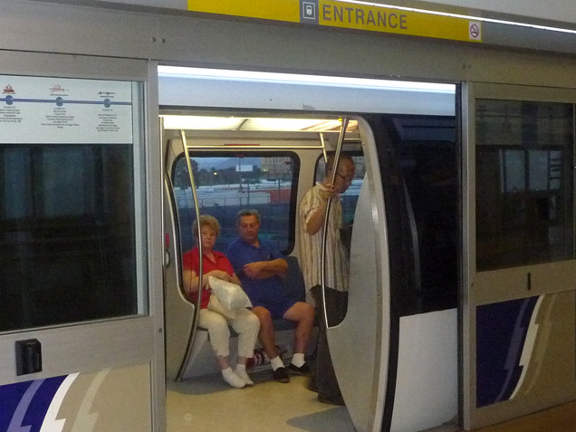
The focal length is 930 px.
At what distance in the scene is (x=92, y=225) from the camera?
13.4 feet

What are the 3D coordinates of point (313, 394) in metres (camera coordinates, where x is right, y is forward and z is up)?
(0.19, 6.88, -1.32)

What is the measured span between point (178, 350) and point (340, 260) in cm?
183

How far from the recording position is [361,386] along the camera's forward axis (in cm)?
575

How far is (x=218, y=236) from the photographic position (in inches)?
309

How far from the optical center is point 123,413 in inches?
163

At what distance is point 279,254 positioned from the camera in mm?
8340

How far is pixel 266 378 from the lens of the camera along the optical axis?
745cm

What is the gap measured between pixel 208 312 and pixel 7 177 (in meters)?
3.60

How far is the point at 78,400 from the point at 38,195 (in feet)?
2.96

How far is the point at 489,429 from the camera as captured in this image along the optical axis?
583 cm

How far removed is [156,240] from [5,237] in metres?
0.68

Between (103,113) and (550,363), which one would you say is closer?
(103,113)

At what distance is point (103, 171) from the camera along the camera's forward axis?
412 cm

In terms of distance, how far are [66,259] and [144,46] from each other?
1.01 m

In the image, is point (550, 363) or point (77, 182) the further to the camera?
point (550, 363)

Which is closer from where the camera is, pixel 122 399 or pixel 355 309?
pixel 122 399

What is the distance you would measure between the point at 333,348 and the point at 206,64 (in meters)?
2.38

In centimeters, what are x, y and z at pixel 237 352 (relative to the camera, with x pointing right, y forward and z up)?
(-40, 744, -110)

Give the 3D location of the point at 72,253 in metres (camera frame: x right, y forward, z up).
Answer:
(-0.94, 4.03, -0.16)

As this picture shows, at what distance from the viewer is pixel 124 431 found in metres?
4.15
